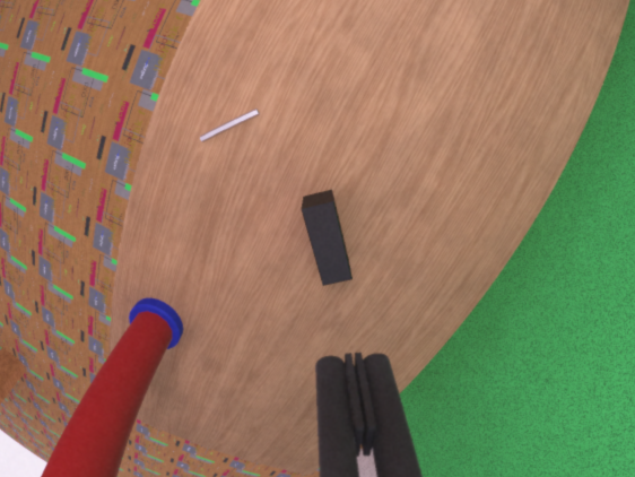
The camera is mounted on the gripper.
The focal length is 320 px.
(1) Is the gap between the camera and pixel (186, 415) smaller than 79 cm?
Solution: yes
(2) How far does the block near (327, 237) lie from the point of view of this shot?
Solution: 34 cm
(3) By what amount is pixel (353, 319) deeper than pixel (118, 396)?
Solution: 18 cm
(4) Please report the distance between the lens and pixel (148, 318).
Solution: 41 cm
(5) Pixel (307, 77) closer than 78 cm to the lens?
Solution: yes
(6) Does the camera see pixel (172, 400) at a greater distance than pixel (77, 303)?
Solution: no
